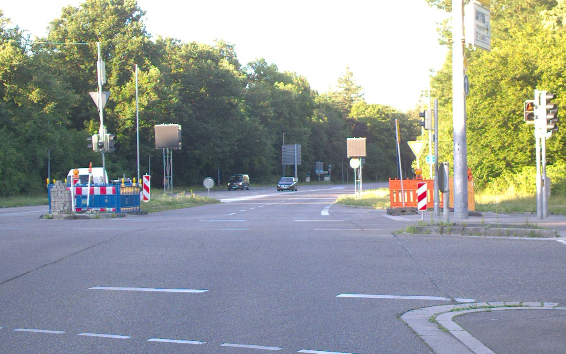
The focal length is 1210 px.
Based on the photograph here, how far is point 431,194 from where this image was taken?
1314 inches

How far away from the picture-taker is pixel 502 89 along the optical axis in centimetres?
6185

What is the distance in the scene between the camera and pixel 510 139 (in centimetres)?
5989

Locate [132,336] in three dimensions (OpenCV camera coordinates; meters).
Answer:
(-1.31, 1.37, 10.51)

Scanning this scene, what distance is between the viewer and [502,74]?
62205mm

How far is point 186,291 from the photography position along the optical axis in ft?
45.8

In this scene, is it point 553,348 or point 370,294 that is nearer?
point 553,348

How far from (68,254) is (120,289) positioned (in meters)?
5.78

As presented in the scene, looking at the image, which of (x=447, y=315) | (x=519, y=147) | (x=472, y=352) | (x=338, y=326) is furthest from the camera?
(x=519, y=147)

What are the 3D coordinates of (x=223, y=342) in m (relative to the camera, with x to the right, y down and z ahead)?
(-0.50, 1.38, 10.13)

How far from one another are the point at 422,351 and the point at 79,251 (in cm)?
1193

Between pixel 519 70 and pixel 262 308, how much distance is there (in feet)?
164

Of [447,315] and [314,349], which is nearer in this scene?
[314,349]

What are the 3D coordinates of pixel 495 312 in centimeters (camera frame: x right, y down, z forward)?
(212, 134, 1210)

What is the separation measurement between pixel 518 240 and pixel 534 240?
30 cm

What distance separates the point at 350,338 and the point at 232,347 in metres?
1.08

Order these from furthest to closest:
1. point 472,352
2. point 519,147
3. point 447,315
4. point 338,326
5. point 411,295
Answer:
point 519,147, point 411,295, point 447,315, point 338,326, point 472,352

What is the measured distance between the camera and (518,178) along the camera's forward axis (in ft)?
195

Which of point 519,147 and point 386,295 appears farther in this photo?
point 519,147

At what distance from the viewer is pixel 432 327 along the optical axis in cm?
1114

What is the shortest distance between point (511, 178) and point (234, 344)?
5029 cm

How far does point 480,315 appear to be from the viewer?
38.9 ft

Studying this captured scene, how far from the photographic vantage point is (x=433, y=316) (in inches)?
469
